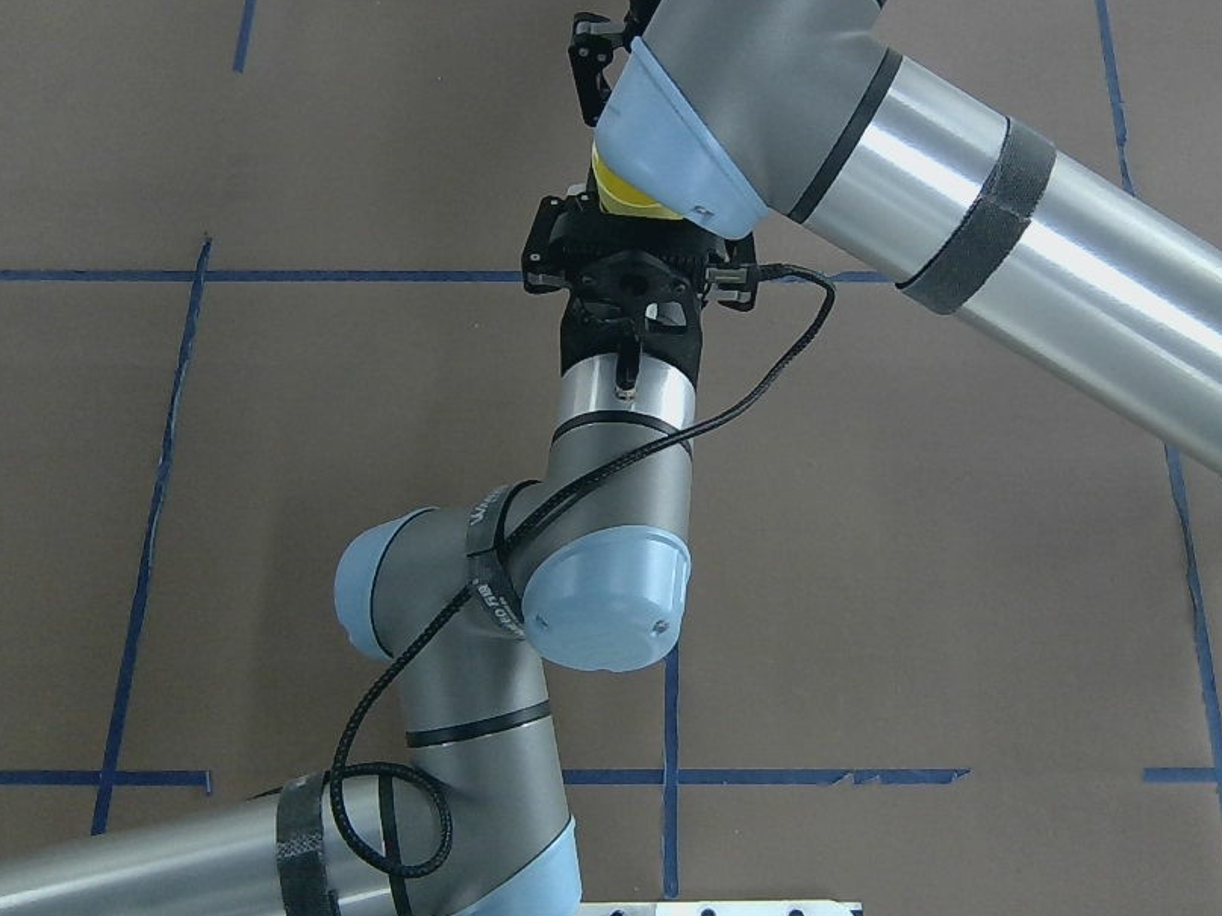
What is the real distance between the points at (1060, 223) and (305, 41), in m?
0.81
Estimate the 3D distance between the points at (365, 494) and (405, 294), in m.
0.17
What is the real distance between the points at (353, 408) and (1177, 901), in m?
0.71
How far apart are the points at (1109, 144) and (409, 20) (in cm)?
65.0
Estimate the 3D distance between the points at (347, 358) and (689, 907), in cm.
49.6
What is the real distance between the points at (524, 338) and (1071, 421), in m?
0.45
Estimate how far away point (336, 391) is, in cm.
85.8
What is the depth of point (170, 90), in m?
0.97
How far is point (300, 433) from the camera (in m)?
0.85
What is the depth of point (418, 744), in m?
0.54
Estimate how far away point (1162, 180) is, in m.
0.94
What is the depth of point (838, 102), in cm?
38.2
